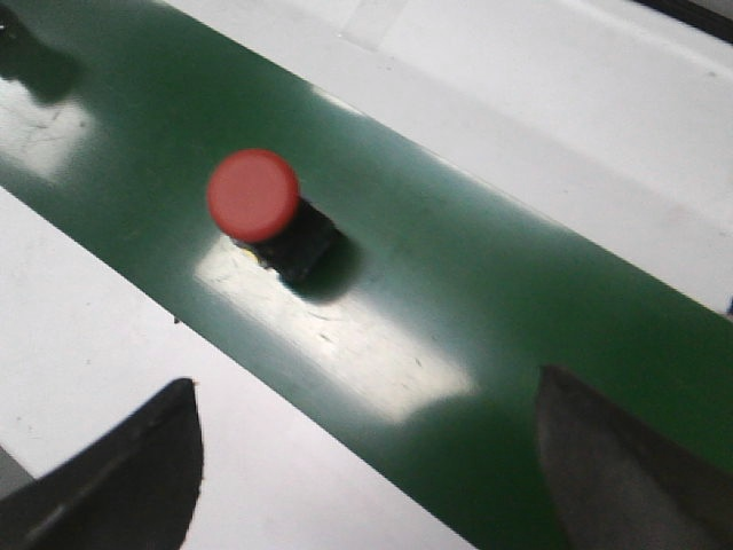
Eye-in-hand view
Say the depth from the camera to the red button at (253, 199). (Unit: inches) 8.9 inches
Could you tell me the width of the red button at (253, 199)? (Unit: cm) 3.7 centimeters
